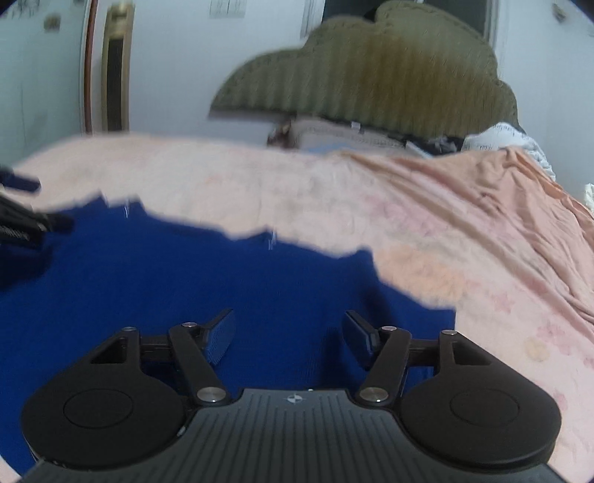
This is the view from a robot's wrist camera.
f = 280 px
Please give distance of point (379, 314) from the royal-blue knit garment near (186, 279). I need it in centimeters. 14 cm
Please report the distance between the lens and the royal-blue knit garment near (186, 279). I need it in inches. 8 in
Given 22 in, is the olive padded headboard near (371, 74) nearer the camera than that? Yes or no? no
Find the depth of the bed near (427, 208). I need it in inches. 15 in
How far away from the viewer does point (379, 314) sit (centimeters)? 17 cm
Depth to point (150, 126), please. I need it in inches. 46 in
